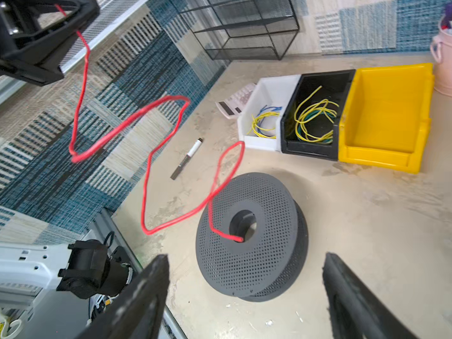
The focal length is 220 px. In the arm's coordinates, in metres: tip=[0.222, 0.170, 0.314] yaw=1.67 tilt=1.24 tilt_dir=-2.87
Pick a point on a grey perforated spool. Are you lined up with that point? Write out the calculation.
Grey perforated spool: at (262, 265)
Spot straight below the gripper: (344, 324)
Gap right in the picture ≈ -0.090 m
Gap up in the picture ≈ 0.066 m
Picture right, in the arm's axes = (cos(yaw), sin(yaw)) = (cos(1.67), sin(1.67)) = (-0.099, 0.995)
Picture up, in the arm's axes = (-sin(yaw), cos(yaw)) = (-0.995, -0.099)
Move = gap right × picture right + gap up × picture up = -0.090 × (-0.099, 0.995) + 0.066 × (-0.995, -0.099) = (-0.057, -0.096) m
Goal = tip + move = (0.222, 0.170) + (-0.057, -0.096) = (0.165, 0.074) m
Length of the move = √((-0.057)² + (-0.096)²) = 0.112 m
Lined up (within 0.02 m)? 0.112 ≥ 0.02, so no
